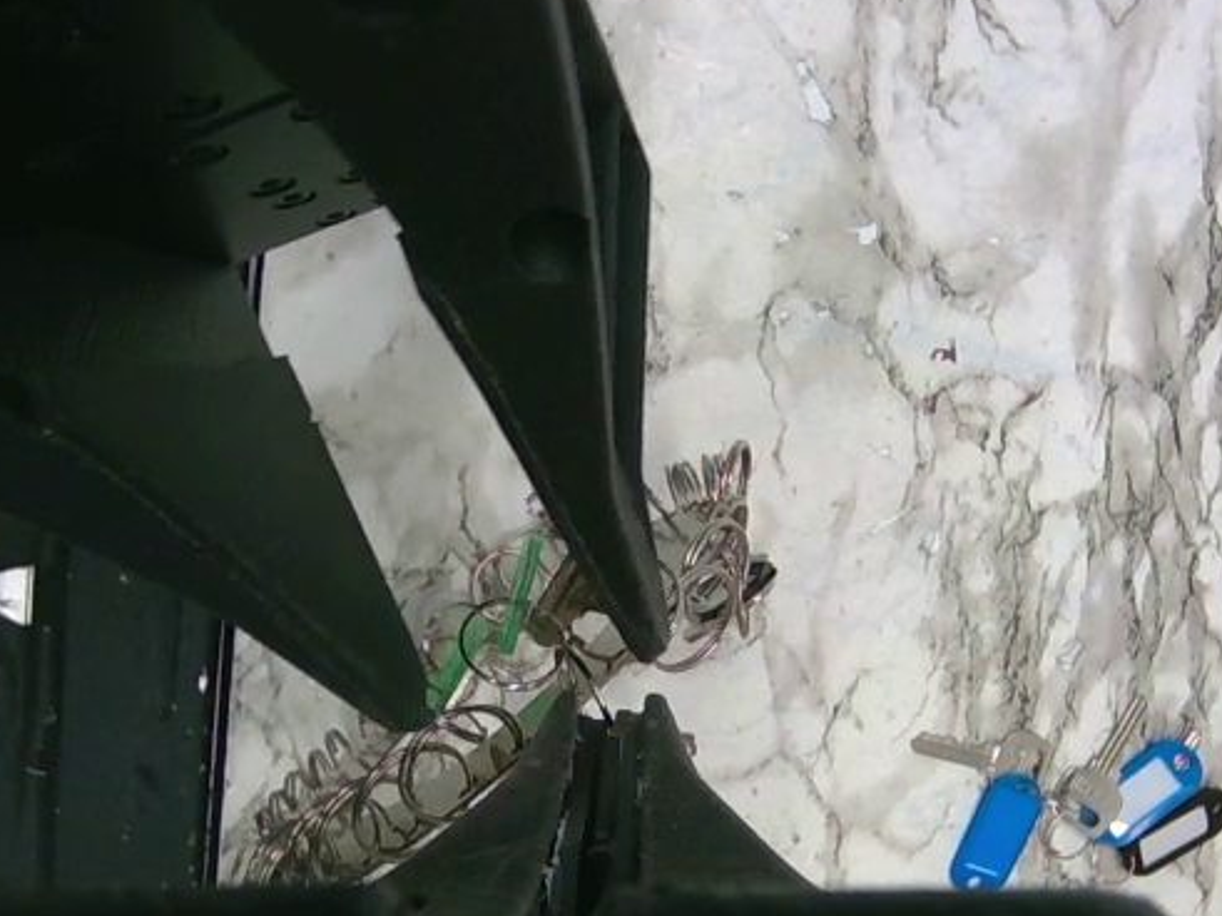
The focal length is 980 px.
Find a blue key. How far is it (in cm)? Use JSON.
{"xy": [1163, 772], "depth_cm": 35.2}
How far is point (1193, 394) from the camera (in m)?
0.337
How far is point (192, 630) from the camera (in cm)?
28.2
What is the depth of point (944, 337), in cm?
31.5
